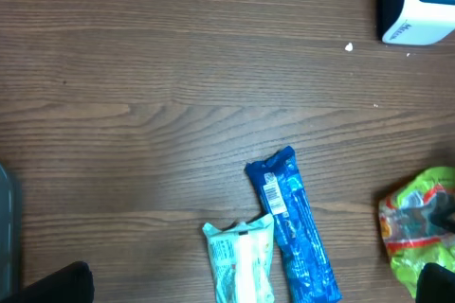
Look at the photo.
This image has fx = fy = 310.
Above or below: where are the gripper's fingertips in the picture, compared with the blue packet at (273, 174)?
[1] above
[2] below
[2]
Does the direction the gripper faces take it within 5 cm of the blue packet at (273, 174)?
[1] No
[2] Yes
[1]
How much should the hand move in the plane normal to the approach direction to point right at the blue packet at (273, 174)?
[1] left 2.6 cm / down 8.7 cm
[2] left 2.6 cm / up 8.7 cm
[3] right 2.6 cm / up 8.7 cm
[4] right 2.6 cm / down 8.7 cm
[4]
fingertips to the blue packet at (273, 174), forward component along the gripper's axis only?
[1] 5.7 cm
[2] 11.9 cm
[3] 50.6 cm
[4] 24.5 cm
[4]
